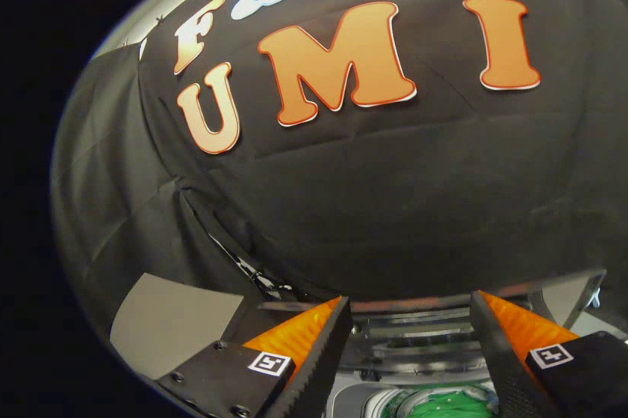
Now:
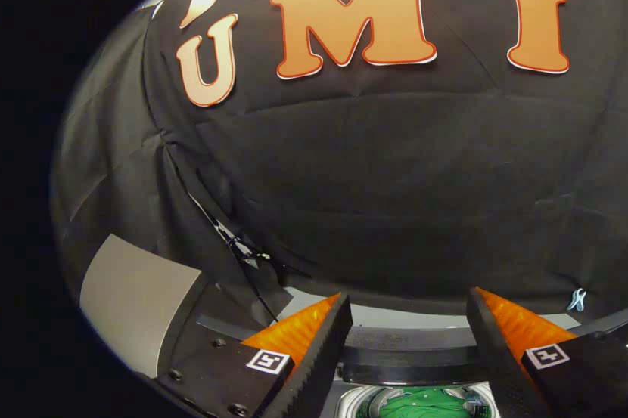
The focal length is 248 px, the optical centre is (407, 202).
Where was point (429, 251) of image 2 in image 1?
[440, 268]
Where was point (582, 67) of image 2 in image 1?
[552, 76]
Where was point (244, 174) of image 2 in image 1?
[259, 214]
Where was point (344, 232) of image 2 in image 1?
[360, 258]
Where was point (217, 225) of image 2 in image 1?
[239, 262]
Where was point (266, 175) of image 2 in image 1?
[281, 213]
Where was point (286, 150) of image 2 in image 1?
[296, 189]
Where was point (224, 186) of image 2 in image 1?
[241, 226]
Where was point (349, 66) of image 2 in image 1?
[341, 110]
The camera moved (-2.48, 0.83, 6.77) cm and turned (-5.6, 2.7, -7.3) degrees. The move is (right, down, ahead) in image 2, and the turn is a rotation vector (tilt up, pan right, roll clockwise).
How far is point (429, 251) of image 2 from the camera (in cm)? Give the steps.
In image 1: (440, 268)
Lens distortion: too large to triangulate
Depth ≈ 82.9 cm
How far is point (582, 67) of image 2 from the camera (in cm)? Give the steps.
In image 1: (552, 76)
Lens distortion: too large to triangulate
Depth ≈ 41.2 cm
